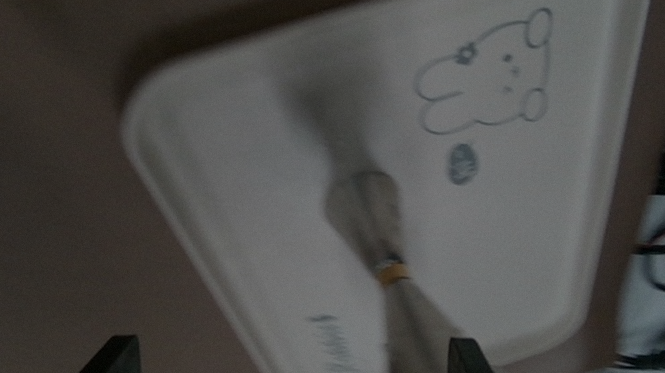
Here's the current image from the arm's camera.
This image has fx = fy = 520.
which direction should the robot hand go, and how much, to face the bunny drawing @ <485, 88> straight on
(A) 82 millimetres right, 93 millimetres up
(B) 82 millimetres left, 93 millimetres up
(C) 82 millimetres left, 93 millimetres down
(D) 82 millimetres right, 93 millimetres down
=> A
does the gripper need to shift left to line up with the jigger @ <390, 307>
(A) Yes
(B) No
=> B
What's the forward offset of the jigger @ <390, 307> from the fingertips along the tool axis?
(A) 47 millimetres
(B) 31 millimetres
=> A
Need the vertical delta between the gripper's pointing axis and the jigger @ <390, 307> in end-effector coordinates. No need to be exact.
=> 3 millimetres up
